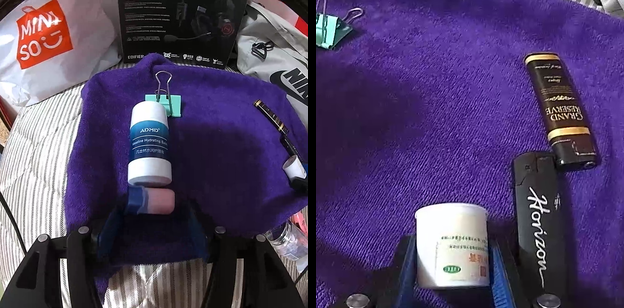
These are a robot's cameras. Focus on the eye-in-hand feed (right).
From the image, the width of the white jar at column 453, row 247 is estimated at 2.7cm.
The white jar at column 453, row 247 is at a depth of 10.3cm.
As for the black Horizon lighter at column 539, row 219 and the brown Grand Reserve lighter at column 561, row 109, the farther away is the brown Grand Reserve lighter.
